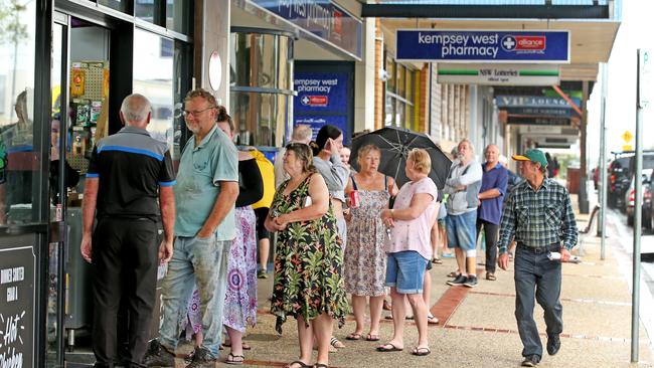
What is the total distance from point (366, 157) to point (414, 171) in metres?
0.58

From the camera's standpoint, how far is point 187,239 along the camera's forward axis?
709 cm

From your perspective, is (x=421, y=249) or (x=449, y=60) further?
(x=449, y=60)

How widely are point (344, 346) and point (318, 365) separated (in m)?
1.34

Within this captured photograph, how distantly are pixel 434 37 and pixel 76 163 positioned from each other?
10.8 metres

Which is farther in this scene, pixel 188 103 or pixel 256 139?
pixel 256 139

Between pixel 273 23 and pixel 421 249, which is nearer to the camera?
pixel 421 249

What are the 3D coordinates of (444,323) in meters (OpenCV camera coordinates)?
(1.09, 1.30, 10.01)

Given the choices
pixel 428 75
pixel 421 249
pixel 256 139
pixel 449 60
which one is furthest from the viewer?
pixel 428 75

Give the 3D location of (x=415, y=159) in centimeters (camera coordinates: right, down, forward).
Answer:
(69, -19, 843)

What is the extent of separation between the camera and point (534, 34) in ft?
58.8

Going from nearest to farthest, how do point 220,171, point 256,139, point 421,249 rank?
1. point 220,171
2. point 421,249
3. point 256,139

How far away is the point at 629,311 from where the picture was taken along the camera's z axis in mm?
11312

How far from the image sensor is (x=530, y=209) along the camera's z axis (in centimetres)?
804

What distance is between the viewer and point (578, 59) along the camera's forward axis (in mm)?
26625

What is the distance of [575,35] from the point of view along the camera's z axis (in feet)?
71.4

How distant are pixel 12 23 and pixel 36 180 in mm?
914

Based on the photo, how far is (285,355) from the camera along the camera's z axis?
8078mm

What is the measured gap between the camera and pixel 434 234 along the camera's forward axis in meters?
15.0

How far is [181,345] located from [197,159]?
1.94 metres

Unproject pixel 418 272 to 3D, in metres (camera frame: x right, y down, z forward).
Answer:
(0.71, 0.69, 8.34)

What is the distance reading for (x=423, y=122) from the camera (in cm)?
2539

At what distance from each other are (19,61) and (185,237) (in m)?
1.65
